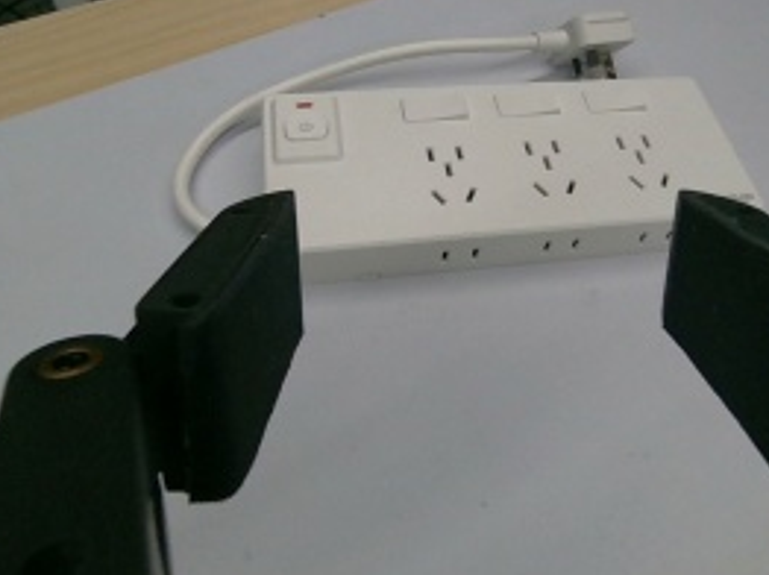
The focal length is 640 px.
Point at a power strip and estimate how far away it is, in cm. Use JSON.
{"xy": [450, 180], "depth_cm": 27.0}
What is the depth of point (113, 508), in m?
0.05
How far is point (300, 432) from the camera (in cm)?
22.7
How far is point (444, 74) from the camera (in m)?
0.34
